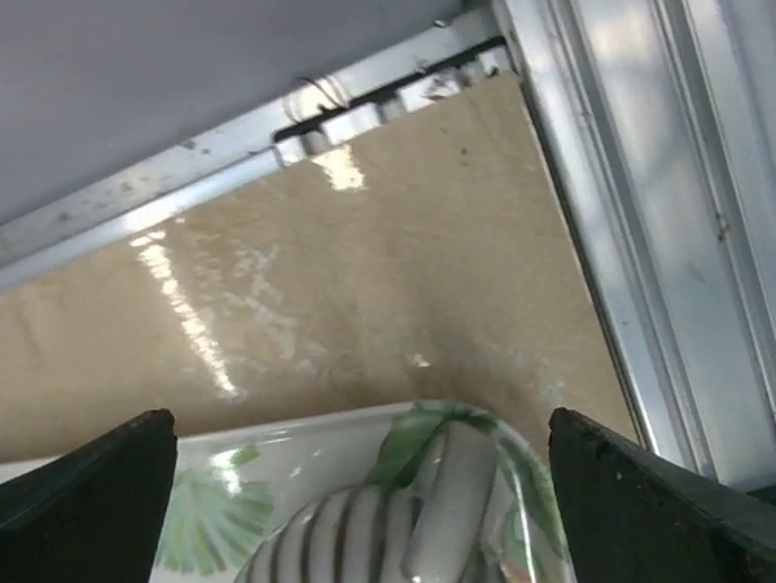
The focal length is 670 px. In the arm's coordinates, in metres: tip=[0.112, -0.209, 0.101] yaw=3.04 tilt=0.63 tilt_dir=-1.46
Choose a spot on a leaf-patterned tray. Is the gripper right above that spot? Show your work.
Leaf-patterned tray: pixel (251, 470)
Spot straight below the gripper: (400, 369)
Gap right in the image ≈ -0.055 m
Gap up in the image ≈ -0.041 m
Image right, in the arm's axes = (cos(yaw), sin(yaw)) = (cos(3.04), sin(3.04)) = (-0.995, 0.101)
Image up, in the arm's axes = (-sin(yaw), cos(yaw)) = (-0.101, -0.995)
Move = gap right * image right + gap up * image up = -0.055 * (-0.995, 0.101) + (-0.041) * (-0.101, -0.995) = (0.059, 0.035) m
Target = tip + move = (0.112, -0.209) + (0.059, 0.035) = (0.171, -0.174) m
Length of the move = sqrt(0.059^2 + 0.035^2) = 0.069 m
Lined up (within 0.02 m)? 0.069 >= 0.02, so no
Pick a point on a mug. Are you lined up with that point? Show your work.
Mug: pixel (370, 582)
Spot straight below the gripper: (400, 369)
Gap right in the image ≈ 0.000 m
Gap up in the image ≈ -0.045 m
Image right, in the arm's axes = (cos(yaw), sin(yaw)) = (cos(3.04), sin(3.04)) = (-0.995, 0.101)
Image up, in the arm's axes = (-sin(yaw), cos(yaw)) = (-0.101, -0.995)
Move = gap right * image right + gap up * image up = 0.000 * (-0.995, 0.101) + (-0.045) * (-0.101, -0.995) = (0.005, 0.045) m
Target = tip + move = (0.112, -0.209) + (0.005, 0.045) = (0.117, -0.164) m
Length of the move = sqrt(0.005^2 + 0.045^2) = 0.045 m
Lined up (within 0.02 m)? 0.045 >= 0.02, so no
